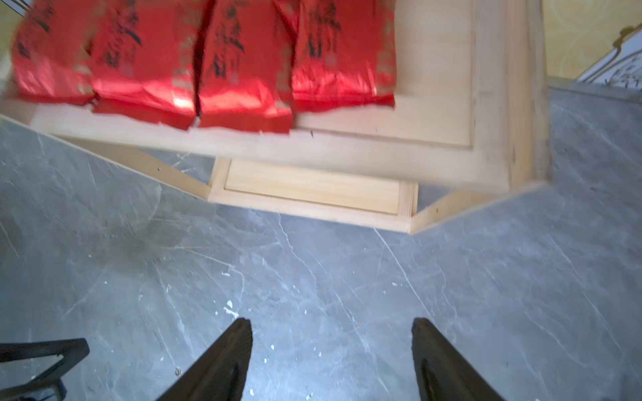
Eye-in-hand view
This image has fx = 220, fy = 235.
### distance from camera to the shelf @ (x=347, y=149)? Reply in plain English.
The shelf @ (x=347, y=149) sits 135mm from the camera.

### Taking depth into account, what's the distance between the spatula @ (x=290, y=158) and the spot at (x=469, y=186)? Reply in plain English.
I can't find the spatula in this picture.

